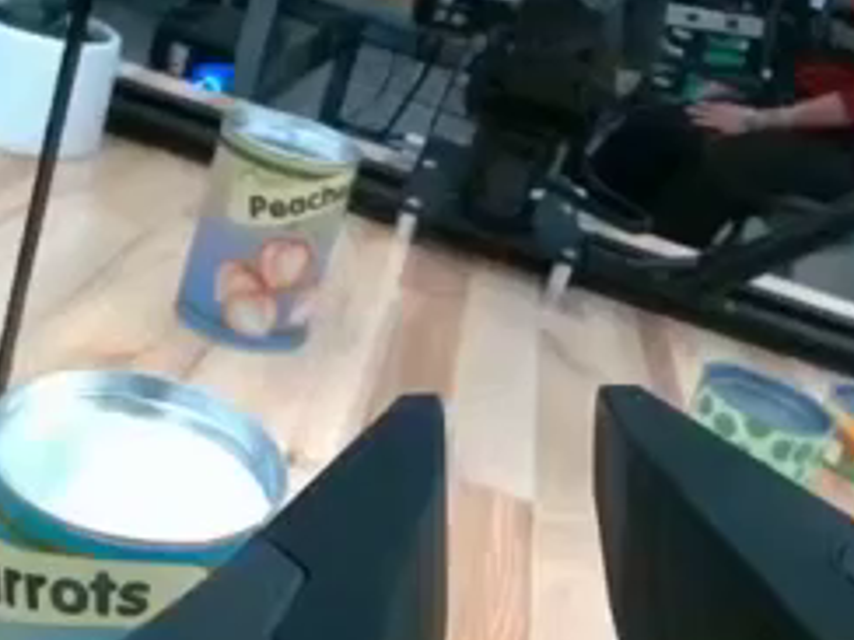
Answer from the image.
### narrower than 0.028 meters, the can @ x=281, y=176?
nope

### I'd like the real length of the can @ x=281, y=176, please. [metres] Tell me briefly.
Roughly 0.110 meters.

